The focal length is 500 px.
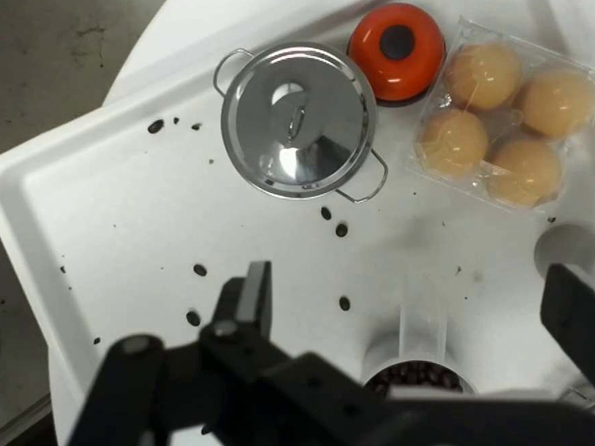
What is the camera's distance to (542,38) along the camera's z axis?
341 mm

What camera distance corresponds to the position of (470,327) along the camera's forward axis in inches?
14.59

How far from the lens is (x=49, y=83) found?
4.137 ft

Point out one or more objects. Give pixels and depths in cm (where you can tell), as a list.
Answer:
- grey shaker (586, 259)
- egg pack (505, 124): 32.4 cm
- lidded pot (298, 117): 31.3 cm

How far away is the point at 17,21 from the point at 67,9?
13.6 cm

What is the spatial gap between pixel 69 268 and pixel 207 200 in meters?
0.134

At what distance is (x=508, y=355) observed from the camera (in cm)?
36.8

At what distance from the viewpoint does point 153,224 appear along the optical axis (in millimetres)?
405

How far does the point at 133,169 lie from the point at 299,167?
0.159m

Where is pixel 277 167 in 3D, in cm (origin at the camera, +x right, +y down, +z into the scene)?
(-1.3, -3.5, 31.7)

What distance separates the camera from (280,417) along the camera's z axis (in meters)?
0.094

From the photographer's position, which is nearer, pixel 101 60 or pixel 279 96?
pixel 279 96

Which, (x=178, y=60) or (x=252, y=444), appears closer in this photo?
(x=252, y=444)

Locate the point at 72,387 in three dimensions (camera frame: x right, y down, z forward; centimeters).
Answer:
(-18.3, 13.4, 40.9)

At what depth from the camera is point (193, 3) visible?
1.269 ft

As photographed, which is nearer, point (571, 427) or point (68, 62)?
point (571, 427)

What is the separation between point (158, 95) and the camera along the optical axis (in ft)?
1.229

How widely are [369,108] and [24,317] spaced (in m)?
1.290
